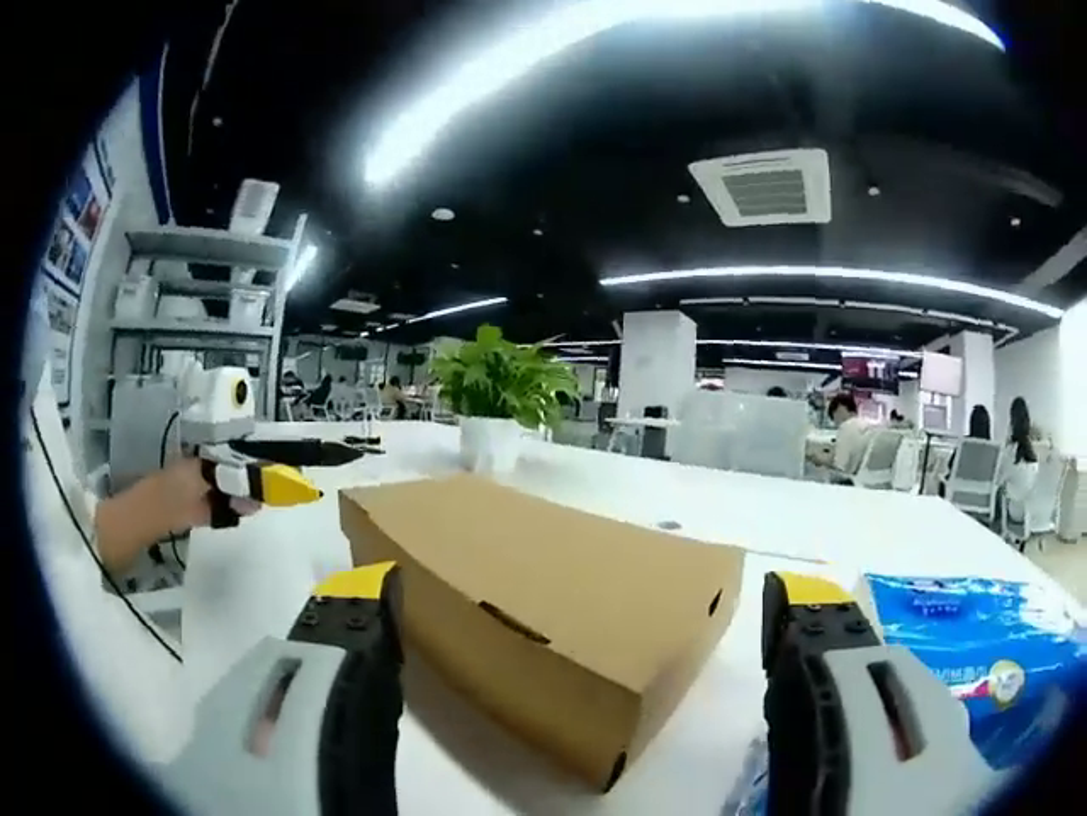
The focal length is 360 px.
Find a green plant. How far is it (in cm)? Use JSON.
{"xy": [496, 378], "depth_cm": 75.0}
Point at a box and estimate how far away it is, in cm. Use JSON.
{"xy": [574, 621], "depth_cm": 12.9}
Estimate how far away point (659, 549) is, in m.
0.214
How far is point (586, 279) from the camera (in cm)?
429.3
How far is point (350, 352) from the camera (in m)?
5.028
